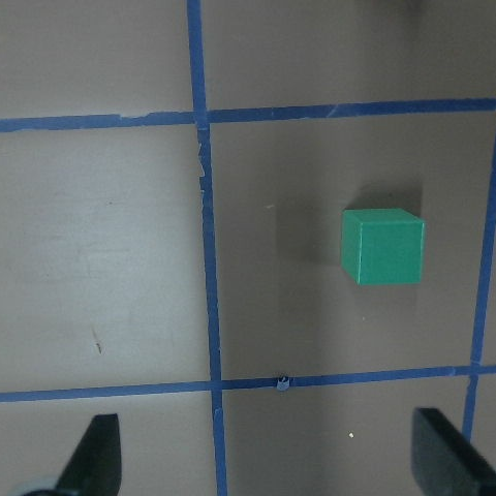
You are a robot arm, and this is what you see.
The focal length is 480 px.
Operator: What about the green block, within 20 centimeters of the jaw tips? Reply YES or NO.
Robot: NO.
